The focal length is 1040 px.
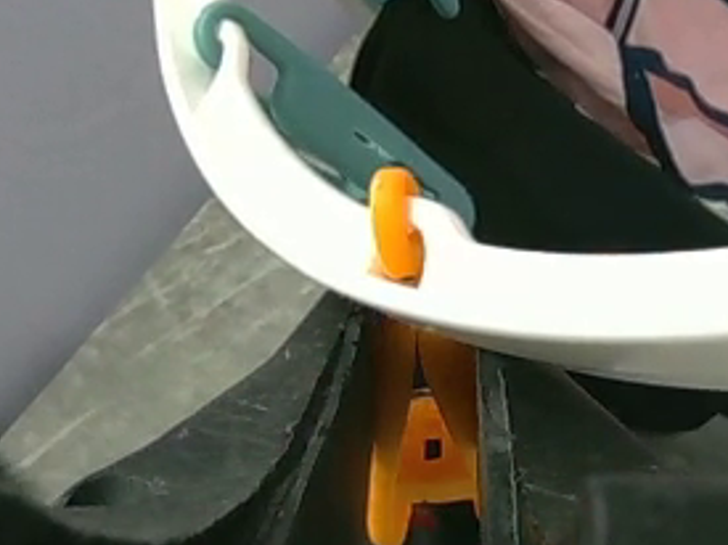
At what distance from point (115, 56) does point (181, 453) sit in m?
0.695

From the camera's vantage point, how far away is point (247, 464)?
0.277ft

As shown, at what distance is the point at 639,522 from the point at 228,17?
0.524 ft

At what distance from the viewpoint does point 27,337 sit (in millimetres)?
816

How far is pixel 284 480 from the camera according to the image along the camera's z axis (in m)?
0.081

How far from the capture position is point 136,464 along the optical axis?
85mm

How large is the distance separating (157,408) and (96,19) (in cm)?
26.9

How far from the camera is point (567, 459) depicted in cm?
8.3

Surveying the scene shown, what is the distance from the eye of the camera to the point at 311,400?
100mm

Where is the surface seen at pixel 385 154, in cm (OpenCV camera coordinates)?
(0.4, -1.9, 16.6)

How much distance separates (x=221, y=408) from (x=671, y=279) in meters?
0.044

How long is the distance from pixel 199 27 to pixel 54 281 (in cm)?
65.9

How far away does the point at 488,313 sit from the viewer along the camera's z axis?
10.9 centimetres

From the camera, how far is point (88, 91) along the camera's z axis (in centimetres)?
74.5

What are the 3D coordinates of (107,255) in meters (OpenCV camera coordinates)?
(-0.194, -0.015, 0.817)

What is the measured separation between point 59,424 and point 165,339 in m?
0.101

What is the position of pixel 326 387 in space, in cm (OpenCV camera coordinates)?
(-0.3, 1.1, 10.3)

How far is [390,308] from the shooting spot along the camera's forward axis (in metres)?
0.119
